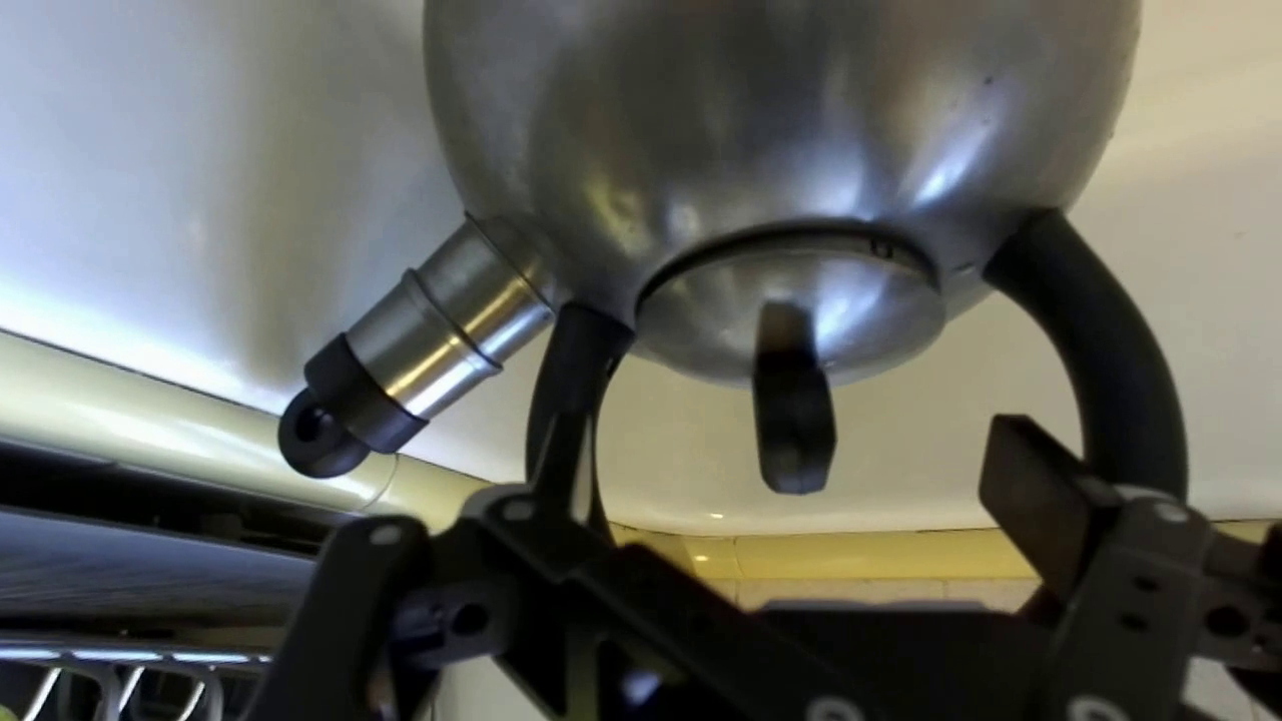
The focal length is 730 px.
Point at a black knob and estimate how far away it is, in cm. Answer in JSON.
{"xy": [795, 432], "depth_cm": 16.0}
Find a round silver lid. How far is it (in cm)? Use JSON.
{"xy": [691, 310], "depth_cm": 16.2}
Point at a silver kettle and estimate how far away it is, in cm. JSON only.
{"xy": [781, 109], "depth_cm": 13.4}
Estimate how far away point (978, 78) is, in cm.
13.4
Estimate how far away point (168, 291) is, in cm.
19.8
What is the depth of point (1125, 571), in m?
0.093
